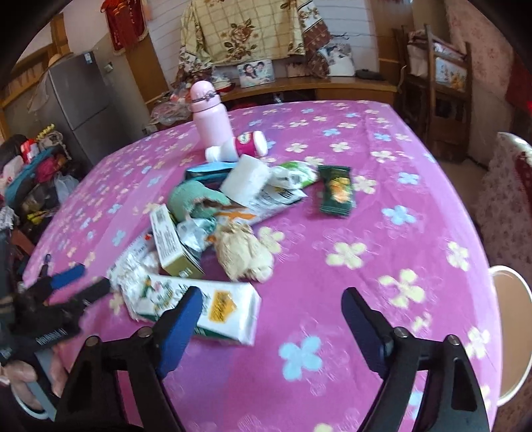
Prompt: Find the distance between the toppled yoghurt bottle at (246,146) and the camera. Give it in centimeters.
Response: 32.8 centimeters or so.

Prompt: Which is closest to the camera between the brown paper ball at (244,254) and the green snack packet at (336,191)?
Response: The brown paper ball is the nearer one.

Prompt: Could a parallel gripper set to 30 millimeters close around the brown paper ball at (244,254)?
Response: No

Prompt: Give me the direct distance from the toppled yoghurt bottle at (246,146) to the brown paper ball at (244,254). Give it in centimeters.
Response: That's roughly 22.6 centimeters.

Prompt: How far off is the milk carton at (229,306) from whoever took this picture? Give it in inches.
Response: About 6.0 inches from the camera.

